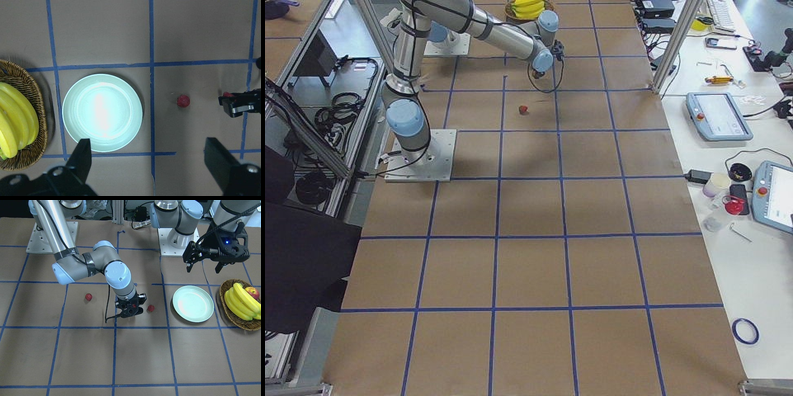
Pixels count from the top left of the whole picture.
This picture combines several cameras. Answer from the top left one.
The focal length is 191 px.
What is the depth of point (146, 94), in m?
0.481
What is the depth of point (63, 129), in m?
0.503
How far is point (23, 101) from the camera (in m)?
0.448
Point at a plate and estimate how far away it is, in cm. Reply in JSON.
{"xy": [102, 112], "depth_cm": 48.5}
